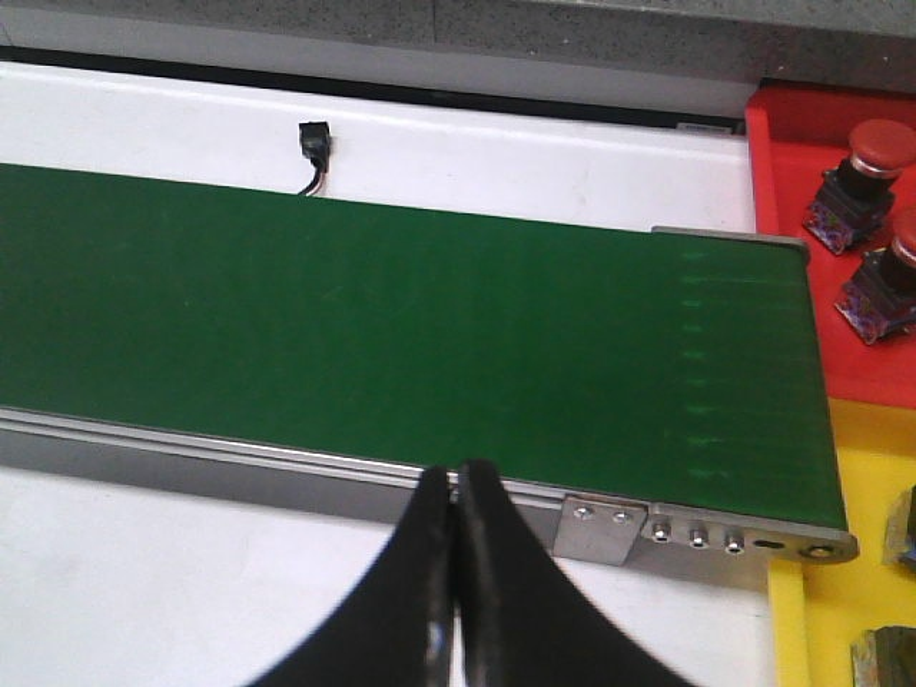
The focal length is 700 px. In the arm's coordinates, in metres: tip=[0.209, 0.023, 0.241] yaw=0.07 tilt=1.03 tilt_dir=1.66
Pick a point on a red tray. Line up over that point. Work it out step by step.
Red tray: at (862, 367)
Spot straight below the gripper: below the picture
Error right in the picture ≈ 0.213 m
Error up in the picture ≈ 0.179 m
Picture right, in the arm's axes = (cos(yaw), sin(yaw)) = (cos(0.07), sin(0.07)) = (0.998, 0.070)
Picture up, in the arm's axes = (-sin(yaw), cos(yaw)) = (-0.070, 0.998)
Move = error right * picture right + error up * picture up = 0.213 * (0.998, 0.070) + 0.179 * (-0.070, 0.998) = (0.200, 0.194) m
New position = tip + move = (0.209, 0.023) + (0.200, 0.194) = (0.409, 0.217) m
Length of the move = sqrt(0.200^2 + 0.194^2) = 0.279 m
Lined up before the move (within 0.02 m)? 0.279 >= 0.02, so no
